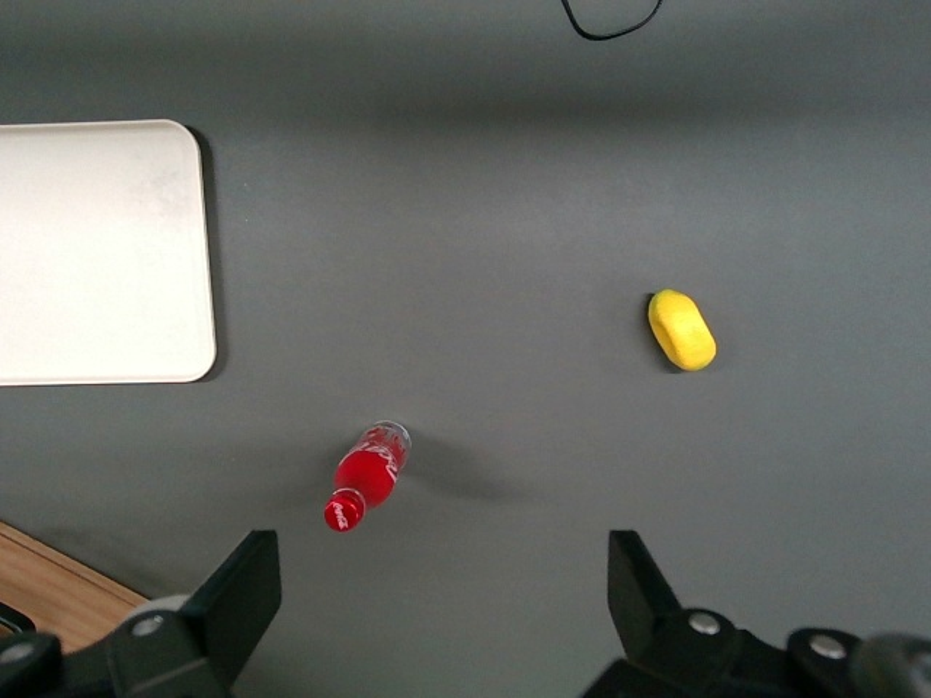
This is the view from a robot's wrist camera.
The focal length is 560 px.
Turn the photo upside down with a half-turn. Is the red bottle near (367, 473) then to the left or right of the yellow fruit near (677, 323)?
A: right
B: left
A: right
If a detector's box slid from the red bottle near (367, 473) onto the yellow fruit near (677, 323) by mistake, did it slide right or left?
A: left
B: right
B: right
